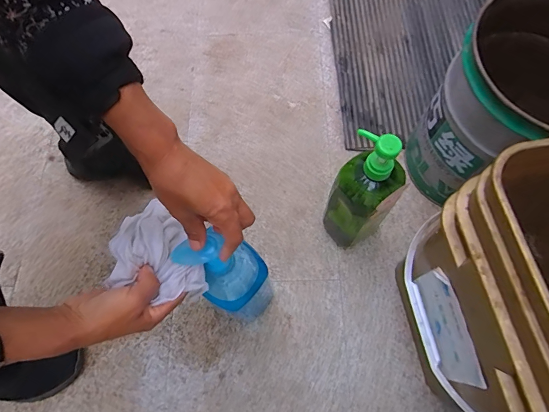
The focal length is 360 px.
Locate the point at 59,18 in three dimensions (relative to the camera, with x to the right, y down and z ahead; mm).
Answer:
(-143, -125, 237)

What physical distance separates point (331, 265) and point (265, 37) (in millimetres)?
560

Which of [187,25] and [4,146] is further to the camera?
[187,25]

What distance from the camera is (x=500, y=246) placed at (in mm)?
312

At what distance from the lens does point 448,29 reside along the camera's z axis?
0.84 metres

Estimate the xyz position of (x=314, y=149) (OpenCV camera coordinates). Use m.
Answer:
(0.083, -0.116, 0.731)

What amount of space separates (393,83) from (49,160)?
0.75m

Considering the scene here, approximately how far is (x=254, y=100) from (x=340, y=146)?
21.8 centimetres

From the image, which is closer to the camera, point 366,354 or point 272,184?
point 366,354

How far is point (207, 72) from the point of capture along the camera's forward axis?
2.690 feet

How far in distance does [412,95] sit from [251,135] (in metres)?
0.35

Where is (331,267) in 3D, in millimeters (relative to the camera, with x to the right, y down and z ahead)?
(103, 111, 644)

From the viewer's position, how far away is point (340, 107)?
0.77 m

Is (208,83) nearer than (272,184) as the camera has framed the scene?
No

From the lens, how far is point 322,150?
72.7 centimetres

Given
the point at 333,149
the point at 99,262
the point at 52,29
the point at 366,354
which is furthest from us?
the point at 333,149

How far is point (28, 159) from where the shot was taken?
2.459 feet

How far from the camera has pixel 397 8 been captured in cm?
88.3

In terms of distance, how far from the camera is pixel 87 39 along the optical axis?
0.821ft

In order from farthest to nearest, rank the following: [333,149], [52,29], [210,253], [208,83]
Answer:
[208,83]
[333,149]
[210,253]
[52,29]

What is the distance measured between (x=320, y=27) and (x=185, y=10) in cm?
34.3

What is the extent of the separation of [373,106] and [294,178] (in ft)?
0.79

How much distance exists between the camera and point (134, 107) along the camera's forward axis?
273mm
